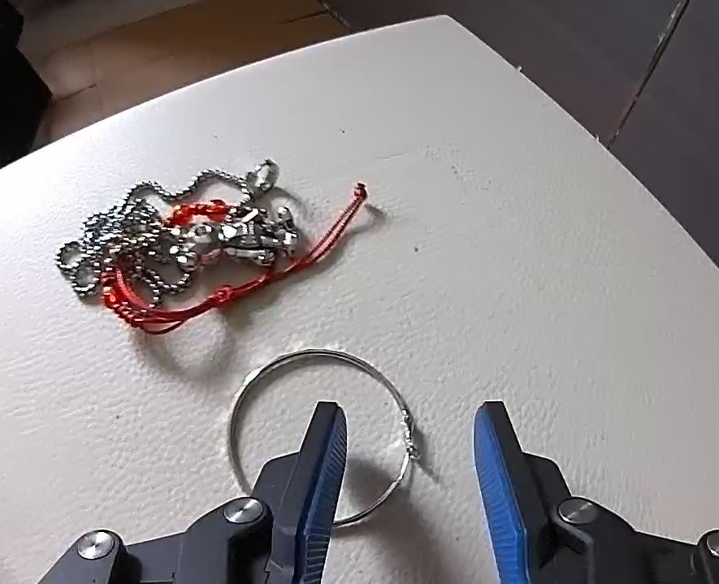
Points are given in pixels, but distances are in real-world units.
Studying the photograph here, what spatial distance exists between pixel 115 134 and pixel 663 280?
22.6 cm

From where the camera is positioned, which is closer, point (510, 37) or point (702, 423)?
point (702, 423)

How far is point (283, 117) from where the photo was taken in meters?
0.193

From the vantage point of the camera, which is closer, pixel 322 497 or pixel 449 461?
pixel 322 497

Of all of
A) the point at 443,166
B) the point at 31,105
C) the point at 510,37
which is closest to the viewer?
the point at 443,166

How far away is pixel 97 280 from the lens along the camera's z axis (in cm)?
15.0

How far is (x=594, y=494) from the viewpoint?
0.123m

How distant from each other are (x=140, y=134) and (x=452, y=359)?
0.499 feet

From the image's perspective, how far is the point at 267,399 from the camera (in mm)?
136

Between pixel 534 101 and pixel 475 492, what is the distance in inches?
6.66

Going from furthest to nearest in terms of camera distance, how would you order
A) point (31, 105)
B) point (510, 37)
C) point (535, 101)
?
point (31, 105) > point (510, 37) > point (535, 101)

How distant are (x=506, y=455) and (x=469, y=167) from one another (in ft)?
0.399

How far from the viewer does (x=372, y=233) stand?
166 mm

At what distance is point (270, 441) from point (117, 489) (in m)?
0.047

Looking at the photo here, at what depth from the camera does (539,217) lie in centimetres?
17.2

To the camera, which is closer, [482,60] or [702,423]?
[702,423]

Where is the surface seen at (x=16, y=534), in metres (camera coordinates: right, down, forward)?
(-0.102, 0.070, 0.108)

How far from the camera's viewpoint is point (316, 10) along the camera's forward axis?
1041 mm

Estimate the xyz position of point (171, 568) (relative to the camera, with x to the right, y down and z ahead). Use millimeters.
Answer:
(-32, 45, 70)

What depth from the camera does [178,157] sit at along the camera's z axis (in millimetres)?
181

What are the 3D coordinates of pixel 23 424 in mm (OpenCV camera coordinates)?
(-105, 40, 125)

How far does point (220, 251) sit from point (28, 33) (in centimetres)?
139.8

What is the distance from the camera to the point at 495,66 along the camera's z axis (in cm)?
21.8
